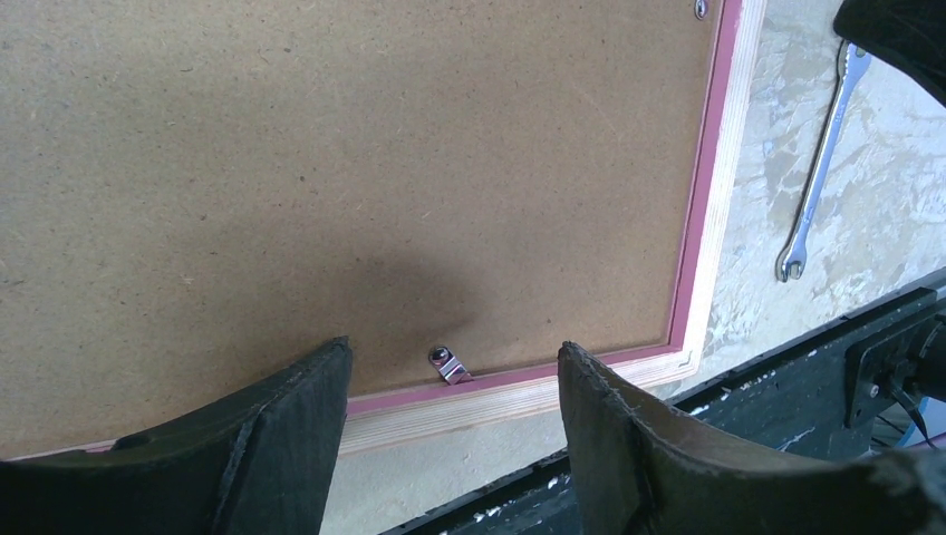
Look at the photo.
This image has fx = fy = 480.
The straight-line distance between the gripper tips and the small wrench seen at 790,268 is 22.5 cm.
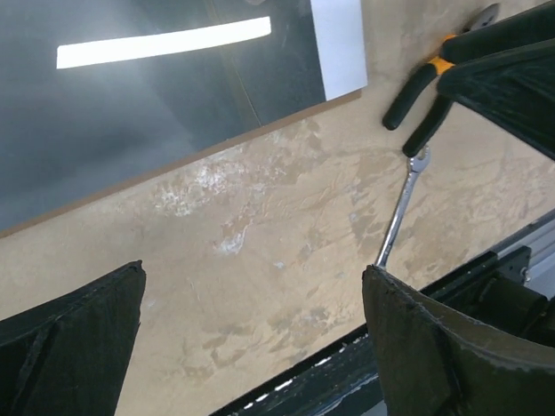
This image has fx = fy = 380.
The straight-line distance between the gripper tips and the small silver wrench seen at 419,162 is 24.0 cm.
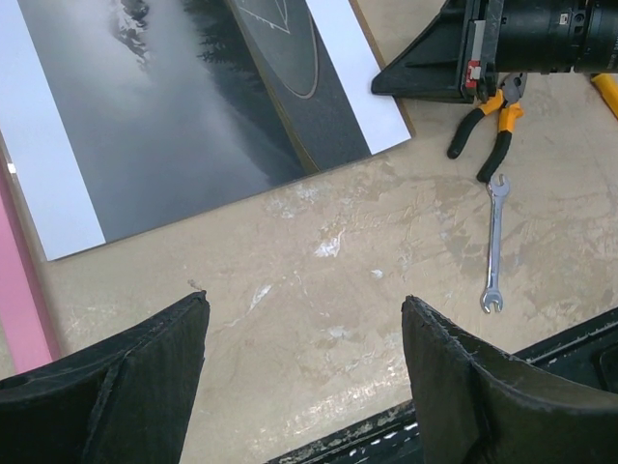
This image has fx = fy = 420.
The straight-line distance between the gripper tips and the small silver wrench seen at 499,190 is 32.0 cm.
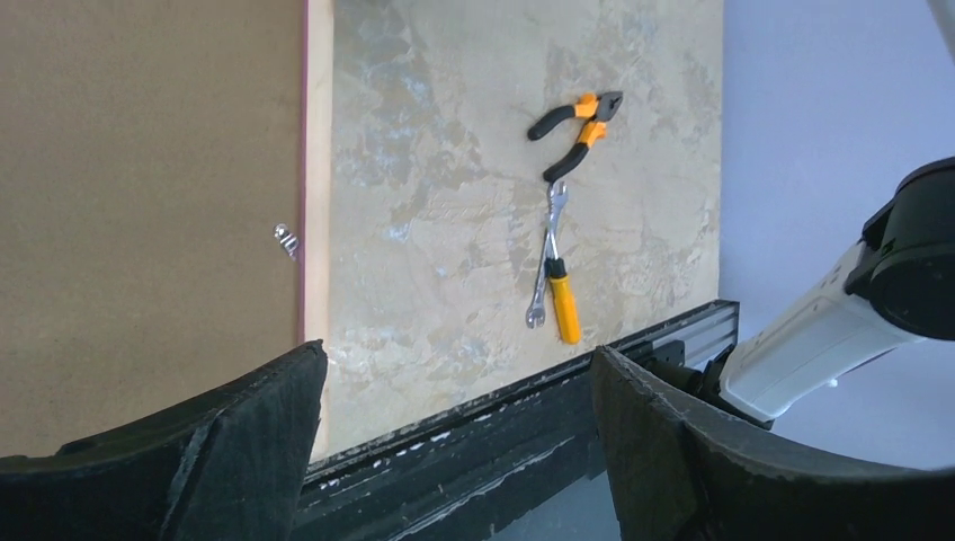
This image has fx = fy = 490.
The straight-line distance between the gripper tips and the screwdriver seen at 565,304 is 31.3 cm.
